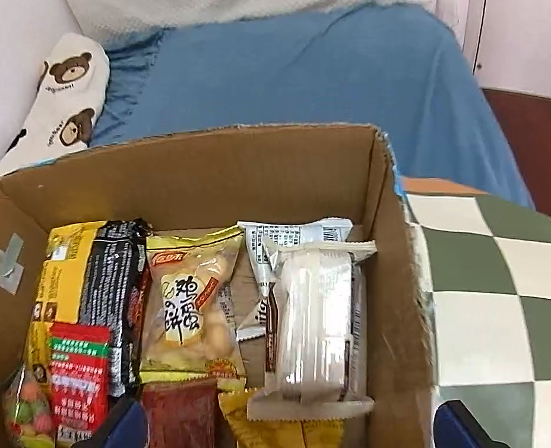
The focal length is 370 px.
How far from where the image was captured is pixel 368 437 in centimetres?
20.2

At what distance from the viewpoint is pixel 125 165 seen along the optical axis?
258 mm

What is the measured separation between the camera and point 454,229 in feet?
1.037

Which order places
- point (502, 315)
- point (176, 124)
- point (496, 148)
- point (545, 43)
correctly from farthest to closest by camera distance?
point (545, 43)
point (176, 124)
point (496, 148)
point (502, 315)

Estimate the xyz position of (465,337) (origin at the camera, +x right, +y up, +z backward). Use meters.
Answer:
(0.142, -0.080, -0.238)

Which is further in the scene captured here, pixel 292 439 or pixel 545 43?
pixel 545 43

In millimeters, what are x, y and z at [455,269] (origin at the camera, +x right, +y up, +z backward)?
(150, -33, -280)

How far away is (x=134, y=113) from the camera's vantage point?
1.077m

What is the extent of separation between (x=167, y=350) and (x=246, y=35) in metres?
1.226

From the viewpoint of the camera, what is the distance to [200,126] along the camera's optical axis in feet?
3.166

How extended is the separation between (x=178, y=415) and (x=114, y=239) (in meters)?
0.148

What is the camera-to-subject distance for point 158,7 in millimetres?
1288

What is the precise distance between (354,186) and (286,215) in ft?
0.203

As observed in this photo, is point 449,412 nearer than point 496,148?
Yes

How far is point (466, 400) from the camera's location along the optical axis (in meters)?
0.211

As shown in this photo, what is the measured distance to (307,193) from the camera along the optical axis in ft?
0.895

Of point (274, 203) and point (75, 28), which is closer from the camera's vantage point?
point (274, 203)

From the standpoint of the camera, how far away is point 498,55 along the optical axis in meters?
1.375

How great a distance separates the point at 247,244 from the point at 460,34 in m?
1.618

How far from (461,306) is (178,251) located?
22.2cm

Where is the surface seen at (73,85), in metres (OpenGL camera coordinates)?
(-0.703, 0.524, -1.095)

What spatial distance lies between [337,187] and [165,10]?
1.449 metres

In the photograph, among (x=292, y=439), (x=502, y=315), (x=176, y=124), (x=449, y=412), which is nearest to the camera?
(x=449, y=412)
